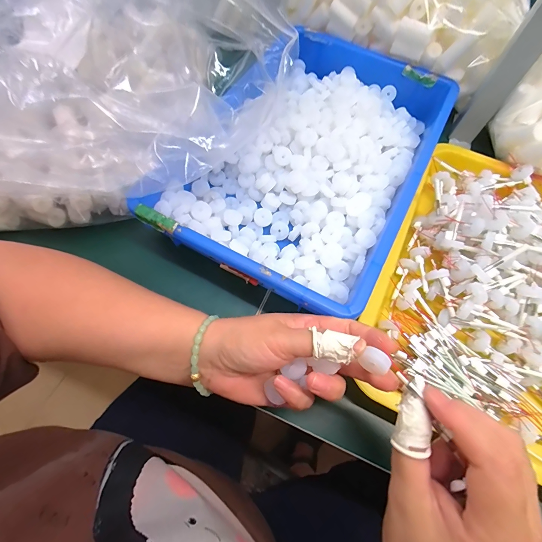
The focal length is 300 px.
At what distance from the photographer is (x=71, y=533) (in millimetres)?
188

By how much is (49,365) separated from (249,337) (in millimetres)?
1004

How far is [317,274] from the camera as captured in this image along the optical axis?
29.3 cm

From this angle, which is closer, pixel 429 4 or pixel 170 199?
pixel 170 199

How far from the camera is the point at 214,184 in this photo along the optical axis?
1.205 feet

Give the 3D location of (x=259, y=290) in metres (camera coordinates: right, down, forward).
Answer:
(-0.013, 0.021, 0.320)

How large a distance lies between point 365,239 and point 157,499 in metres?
0.291

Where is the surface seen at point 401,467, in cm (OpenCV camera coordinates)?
(7.8, 11.8, 17.8)

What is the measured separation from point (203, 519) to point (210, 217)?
0.885ft

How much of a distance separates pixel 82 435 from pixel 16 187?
233 millimetres

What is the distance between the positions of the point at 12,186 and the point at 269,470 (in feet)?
1.822

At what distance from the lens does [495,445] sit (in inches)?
5.82

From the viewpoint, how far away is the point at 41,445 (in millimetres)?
217

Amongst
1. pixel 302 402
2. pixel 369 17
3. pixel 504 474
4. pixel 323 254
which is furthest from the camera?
pixel 369 17

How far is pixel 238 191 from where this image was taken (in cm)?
36.2

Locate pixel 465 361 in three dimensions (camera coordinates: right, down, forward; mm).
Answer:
(176, 82, 269)

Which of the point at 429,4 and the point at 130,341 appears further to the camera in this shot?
the point at 429,4

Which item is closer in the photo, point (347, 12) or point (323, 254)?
point (323, 254)

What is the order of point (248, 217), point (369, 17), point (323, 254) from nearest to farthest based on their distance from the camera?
1. point (323, 254)
2. point (248, 217)
3. point (369, 17)

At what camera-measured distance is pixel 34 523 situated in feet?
0.584

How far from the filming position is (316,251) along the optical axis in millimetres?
308

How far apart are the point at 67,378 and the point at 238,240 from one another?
3.149ft

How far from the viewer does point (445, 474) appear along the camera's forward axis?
0.610ft
